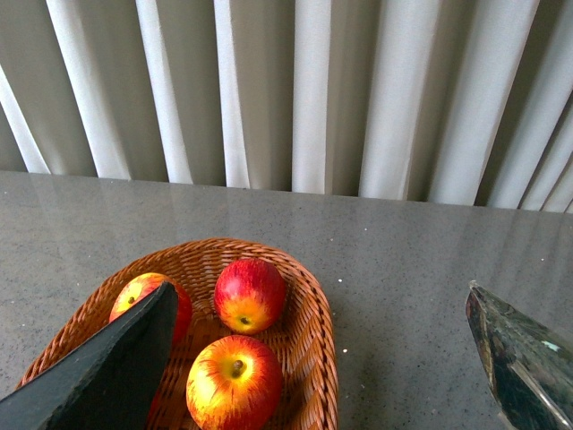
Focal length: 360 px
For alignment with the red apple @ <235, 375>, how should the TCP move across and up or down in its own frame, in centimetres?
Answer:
left 4.5 cm and down 15.8 cm
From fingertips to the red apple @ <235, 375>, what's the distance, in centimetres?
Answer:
18.7 cm
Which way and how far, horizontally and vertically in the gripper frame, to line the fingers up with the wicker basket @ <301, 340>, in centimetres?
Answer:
right 0.6 cm and down 19.7 cm
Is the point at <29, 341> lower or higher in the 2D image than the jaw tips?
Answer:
lower
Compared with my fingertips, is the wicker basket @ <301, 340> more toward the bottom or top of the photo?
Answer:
bottom
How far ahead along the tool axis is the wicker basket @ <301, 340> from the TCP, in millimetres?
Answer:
157 mm
